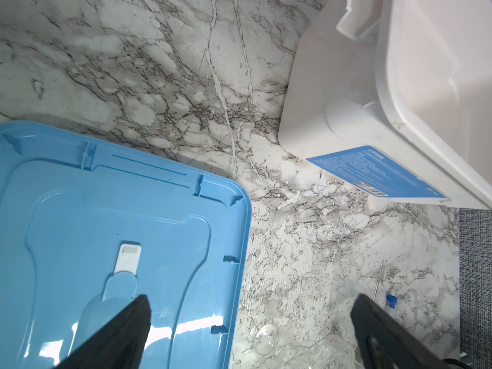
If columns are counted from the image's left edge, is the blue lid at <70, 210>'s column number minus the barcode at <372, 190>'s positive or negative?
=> Negative
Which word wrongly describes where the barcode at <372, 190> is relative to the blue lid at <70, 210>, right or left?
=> Left
